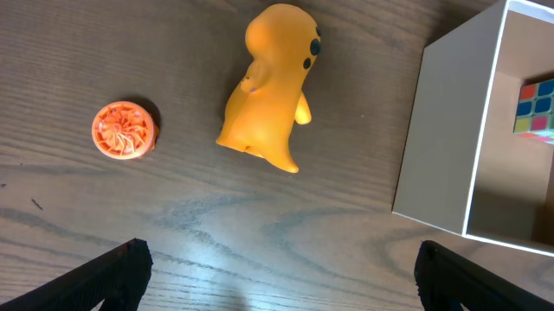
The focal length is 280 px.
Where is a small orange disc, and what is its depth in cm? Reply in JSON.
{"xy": [124, 126], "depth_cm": 24.6}
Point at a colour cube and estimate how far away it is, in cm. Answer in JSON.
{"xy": [533, 126], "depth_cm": 29.6}
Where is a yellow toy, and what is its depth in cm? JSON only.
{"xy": [266, 104], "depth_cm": 22.1}
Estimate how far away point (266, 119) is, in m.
0.223
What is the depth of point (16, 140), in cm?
25.8
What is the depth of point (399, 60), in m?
0.307
